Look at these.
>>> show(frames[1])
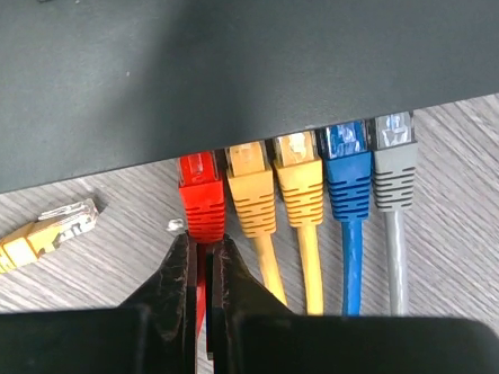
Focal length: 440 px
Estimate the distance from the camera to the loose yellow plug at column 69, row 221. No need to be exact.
5 inches
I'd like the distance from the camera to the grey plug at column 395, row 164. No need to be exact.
5 inches
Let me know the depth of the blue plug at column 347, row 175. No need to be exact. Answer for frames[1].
5 inches
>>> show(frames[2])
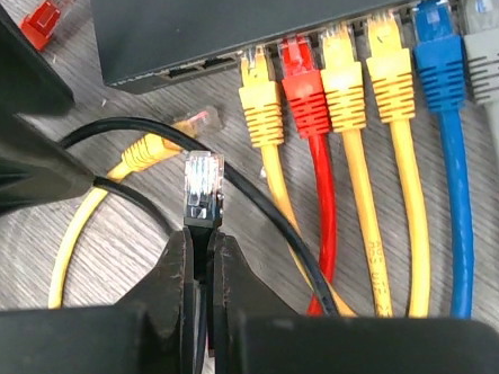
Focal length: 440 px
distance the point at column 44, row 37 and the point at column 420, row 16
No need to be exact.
6 inches
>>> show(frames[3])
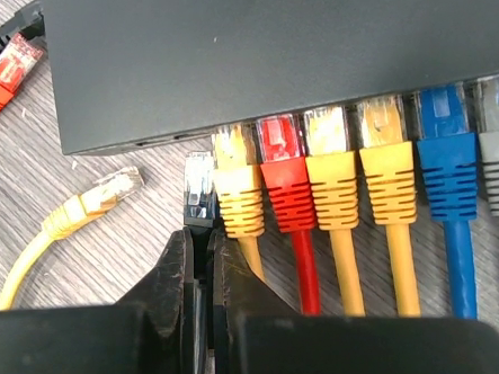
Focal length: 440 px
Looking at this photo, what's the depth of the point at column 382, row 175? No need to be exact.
5 inches
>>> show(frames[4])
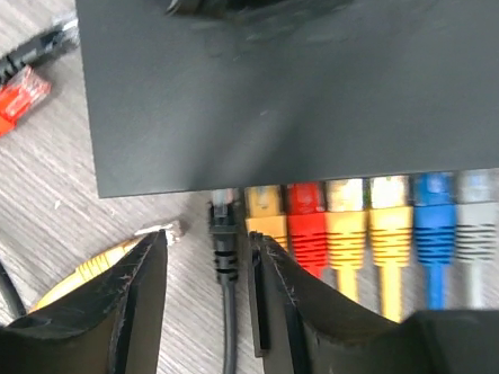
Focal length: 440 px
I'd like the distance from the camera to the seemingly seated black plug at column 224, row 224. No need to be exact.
6 inches
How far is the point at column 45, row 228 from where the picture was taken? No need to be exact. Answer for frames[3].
7 inches
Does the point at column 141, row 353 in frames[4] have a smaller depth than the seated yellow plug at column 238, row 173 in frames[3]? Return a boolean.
true
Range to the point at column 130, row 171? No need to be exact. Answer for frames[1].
6 inches
